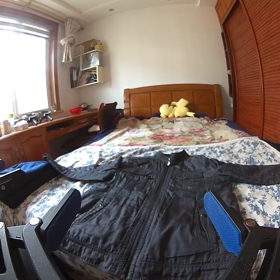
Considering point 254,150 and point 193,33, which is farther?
point 193,33

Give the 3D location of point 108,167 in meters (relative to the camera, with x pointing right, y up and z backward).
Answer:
(-0.148, -0.127, -0.684)

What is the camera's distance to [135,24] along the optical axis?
1.91 m

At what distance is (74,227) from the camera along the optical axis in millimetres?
308

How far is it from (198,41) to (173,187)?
2231mm

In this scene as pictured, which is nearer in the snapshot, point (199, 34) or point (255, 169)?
point (255, 169)

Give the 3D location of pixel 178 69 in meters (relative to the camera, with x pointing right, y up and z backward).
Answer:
(0.563, 1.049, -1.978)

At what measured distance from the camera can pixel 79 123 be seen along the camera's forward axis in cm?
186.4

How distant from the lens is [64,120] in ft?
5.11

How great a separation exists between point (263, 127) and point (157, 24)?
6.905 ft

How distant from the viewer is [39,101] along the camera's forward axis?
5.610ft

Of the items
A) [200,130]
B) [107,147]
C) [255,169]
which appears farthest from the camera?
[200,130]

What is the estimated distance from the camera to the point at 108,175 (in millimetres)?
616

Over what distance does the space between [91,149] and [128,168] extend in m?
0.52

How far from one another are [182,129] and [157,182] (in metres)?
1.06

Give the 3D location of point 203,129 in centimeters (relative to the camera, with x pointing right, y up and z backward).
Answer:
(64.1, 10.9, -140.5)

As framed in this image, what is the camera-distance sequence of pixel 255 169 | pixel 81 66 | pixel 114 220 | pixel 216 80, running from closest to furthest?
1. pixel 114 220
2. pixel 255 169
3. pixel 216 80
4. pixel 81 66

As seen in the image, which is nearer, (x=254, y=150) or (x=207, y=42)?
(x=254, y=150)

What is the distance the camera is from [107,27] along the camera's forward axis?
6.622 feet

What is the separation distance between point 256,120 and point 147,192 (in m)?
1.22

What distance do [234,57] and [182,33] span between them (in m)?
0.92

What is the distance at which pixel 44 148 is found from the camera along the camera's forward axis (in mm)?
1260

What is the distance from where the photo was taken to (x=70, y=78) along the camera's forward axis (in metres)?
2.14
